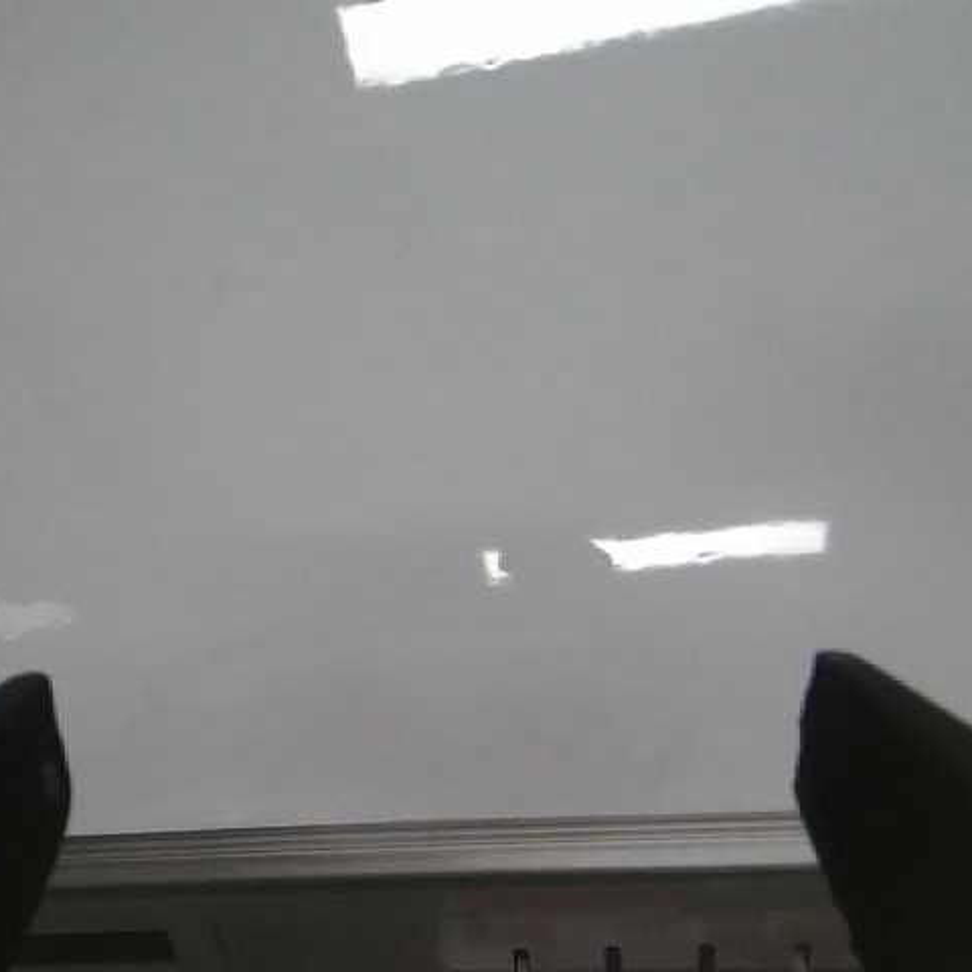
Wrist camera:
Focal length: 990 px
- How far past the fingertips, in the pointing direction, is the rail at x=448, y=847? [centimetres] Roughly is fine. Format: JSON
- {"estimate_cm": 18}
